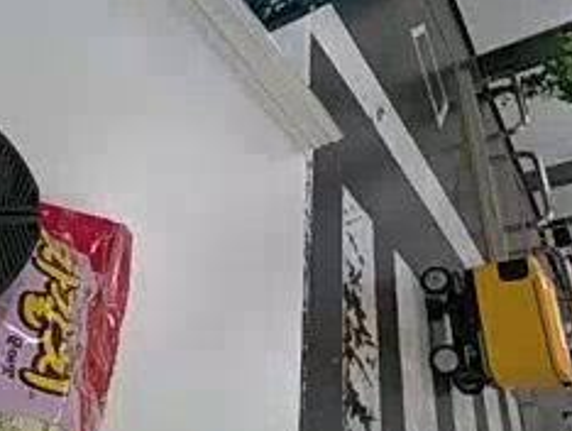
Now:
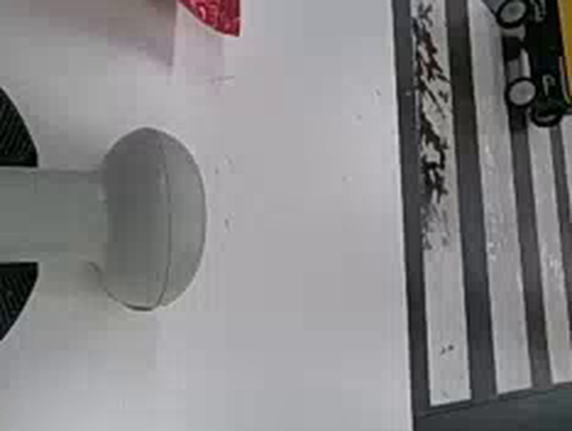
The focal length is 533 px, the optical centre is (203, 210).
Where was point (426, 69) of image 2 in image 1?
[354, 335]
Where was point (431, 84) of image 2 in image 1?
[359, 350]
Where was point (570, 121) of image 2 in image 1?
[492, 391]
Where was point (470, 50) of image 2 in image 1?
[397, 311]
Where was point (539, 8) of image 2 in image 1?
[458, 280]
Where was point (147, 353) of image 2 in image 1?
out of view
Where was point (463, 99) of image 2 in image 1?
[390, 362]
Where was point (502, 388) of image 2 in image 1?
out of view
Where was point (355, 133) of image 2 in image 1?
out of view
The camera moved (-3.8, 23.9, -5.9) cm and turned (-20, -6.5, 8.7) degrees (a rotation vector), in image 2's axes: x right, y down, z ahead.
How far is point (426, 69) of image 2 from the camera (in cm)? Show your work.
Same point in image 1: (354, 335)
Lens distortion: small
Without the rotation = (354, 335) rotated by (20, 6.5, -8.7) degrees = (423, 118)
Shift in y = 118 - 69 = 49 px
Pixels from centre = 118 - 210 = -92 px
Depth = (focal length · move down - pixels from centre · move ahead) / shift = (533 · 23.9 - (-92) · (-5.9)) / 49 = (12738.7 - 542.8) / 49 = 12195.9 / 49 = 248.9 cm
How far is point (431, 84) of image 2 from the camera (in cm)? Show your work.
Same point in image 1: (359, 350)
Lens distortion: small
Without the rotation = (359, 350) rotated by (20, 6.5, -8.7) degrees = (429, 133)
Shift in y = 133 - 84 = 49 px
Pixels from centre = 133 - 210 = -77 px
Depth = (focal length · move down - pixels from centre · move ahead) / shift = (533 · 23.9 - (-77) · (-5.9)) / 49 = (12738.7 - 454.3) / 49 = 12284.4 / 49 = 250.7 cm
